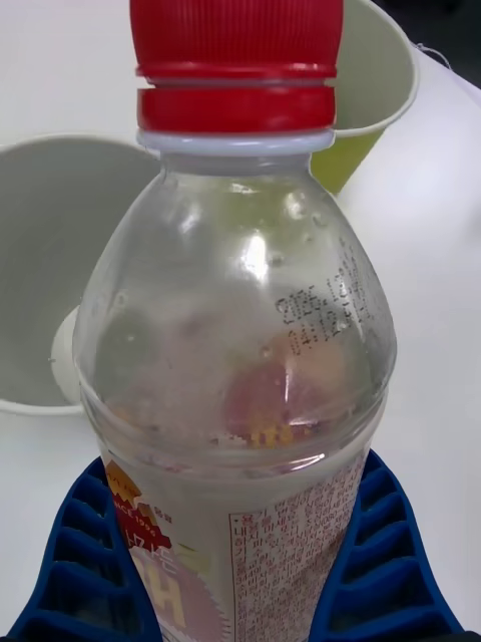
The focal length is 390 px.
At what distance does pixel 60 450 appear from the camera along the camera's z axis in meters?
0.41

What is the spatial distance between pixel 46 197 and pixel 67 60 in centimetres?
42.6

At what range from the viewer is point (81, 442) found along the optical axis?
420mm

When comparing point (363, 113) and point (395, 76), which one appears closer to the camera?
point (395, 76)

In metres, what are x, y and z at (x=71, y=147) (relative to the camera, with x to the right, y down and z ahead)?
(-0.121, -0.126, 0.282)

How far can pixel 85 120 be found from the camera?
55.8cm

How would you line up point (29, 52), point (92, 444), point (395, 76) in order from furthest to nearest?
1. point (29, 52)
2. point (92, 444)
3. point (395, 76)

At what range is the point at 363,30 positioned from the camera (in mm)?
395

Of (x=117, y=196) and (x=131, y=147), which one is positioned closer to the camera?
(x=131, y=147)

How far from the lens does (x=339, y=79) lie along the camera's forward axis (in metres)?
0.44

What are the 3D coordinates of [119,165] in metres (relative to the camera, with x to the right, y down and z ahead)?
(-0.090, -0.119, 0.296)

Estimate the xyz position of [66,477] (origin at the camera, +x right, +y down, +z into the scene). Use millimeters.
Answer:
(-179, 161, 406)

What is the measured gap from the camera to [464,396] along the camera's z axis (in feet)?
1.65

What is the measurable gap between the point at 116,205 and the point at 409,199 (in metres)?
0.47

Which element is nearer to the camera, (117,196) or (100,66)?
(117,196)

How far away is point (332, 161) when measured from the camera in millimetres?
362

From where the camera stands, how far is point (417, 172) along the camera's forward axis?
625 mm

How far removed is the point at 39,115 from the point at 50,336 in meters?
0.35

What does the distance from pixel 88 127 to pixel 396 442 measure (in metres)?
0.59

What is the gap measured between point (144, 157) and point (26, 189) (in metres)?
0.09

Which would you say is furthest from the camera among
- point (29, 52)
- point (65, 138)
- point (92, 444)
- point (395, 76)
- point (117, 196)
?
point (29, 52)

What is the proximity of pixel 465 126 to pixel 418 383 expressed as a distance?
1.579 feet

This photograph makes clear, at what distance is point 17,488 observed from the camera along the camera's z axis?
0.39 meters
